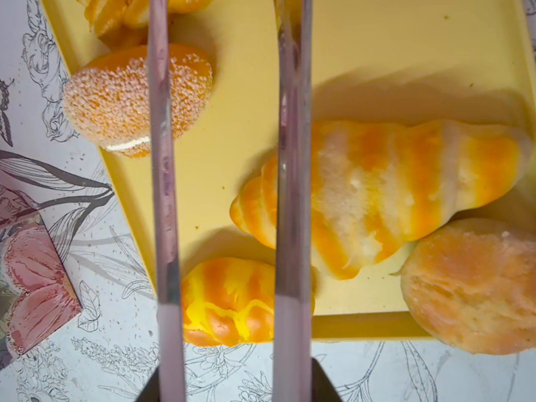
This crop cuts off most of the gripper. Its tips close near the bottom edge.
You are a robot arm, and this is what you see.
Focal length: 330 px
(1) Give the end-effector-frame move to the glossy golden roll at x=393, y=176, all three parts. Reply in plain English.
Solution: 69 millimeters right, 25 millimeters up and 75 millimeters forward, relative to the hand.
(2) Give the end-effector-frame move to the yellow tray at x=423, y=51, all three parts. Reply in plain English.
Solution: 90 millimeters right, 71 millimeters up and 115 millimeters forward, relative to the hand.
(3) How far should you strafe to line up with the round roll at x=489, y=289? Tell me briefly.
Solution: Maybe 111 millimeters right.
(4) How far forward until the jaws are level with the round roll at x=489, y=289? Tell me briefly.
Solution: Estimated 52 millimeters.
